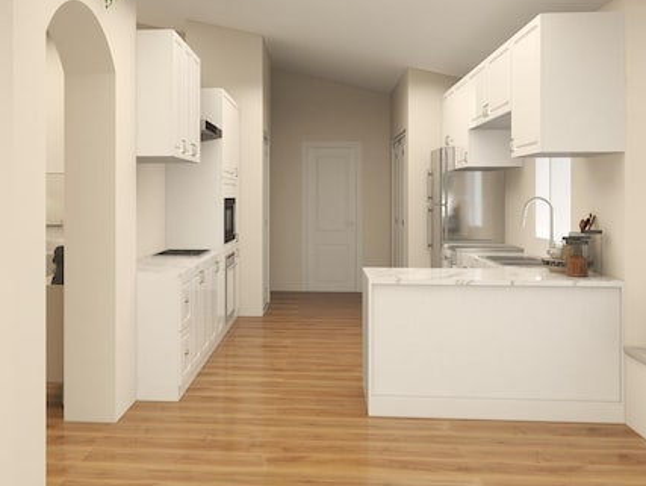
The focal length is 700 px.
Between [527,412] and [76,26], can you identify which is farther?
[527,412]

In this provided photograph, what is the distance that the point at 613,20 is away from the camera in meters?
4.12

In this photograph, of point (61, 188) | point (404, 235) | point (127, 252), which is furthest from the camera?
point (404, 235)

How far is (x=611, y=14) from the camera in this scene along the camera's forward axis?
412cm

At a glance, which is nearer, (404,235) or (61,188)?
(61,188)

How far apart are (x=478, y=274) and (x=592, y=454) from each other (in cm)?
117

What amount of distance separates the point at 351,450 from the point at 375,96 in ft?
22.3

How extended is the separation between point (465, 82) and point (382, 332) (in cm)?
294

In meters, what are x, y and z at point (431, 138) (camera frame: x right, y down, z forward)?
(1.21, -1.17, 7.91)

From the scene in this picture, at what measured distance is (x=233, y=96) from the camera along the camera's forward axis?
7554mm

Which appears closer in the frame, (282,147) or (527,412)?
(527,412)

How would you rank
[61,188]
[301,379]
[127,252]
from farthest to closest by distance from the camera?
[61,188] → [301,379] → [127,252]

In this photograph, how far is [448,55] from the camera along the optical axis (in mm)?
6876

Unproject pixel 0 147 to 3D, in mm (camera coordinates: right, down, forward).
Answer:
(-1236, -364, 2578)

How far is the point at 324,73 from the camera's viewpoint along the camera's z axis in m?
9.09

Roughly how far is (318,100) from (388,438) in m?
6.47

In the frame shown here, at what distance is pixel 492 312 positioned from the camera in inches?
169

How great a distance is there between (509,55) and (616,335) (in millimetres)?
1913

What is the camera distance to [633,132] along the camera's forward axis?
163 inches

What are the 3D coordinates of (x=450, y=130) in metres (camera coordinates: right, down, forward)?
(1.26, -1.12, 7.04)

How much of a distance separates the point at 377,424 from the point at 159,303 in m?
1.54

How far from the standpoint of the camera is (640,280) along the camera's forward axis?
13.9ft

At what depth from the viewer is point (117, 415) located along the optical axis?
4.07m
